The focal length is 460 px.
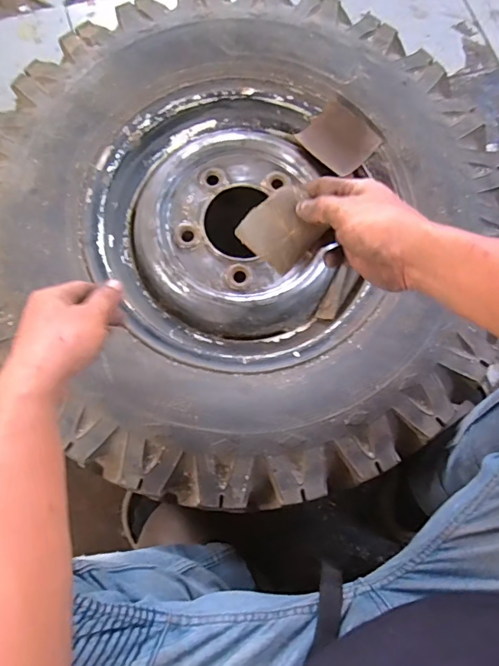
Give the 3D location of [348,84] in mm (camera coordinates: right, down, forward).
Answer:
(145, -363, 671)

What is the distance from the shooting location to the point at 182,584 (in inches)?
19.86

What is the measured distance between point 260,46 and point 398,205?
45.8cm

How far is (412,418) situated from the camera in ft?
1.888

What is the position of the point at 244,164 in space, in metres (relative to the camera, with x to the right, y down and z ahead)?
(-0.008, -0.253, 0.690)

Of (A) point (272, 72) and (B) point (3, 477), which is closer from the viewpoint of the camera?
(B) point (3, 477)

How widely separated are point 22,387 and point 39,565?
115 millimetres

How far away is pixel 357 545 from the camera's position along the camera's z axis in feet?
2.389

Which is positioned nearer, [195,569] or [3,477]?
[3,477]

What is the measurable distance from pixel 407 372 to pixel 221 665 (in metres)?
0.374

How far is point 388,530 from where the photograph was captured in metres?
0.716

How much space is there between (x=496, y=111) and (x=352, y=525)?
829mm

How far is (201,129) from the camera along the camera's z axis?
72.3cm

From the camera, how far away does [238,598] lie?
46.4 centimetres

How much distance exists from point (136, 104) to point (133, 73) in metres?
0.042

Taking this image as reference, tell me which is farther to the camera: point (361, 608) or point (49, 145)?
point (49, 145)

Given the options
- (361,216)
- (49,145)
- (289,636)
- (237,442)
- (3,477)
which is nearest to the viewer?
(3,477)

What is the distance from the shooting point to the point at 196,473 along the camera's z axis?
0.553 meters

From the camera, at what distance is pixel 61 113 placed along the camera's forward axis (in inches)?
25.05

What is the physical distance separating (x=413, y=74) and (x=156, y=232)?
0.448m

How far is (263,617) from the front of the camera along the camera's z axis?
0.430 meters

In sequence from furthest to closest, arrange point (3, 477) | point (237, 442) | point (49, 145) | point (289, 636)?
point (49, 145) → point (237, 442) → point (289, 636) → point (3, 477)

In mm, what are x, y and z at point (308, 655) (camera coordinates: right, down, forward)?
(53, 290, 412)
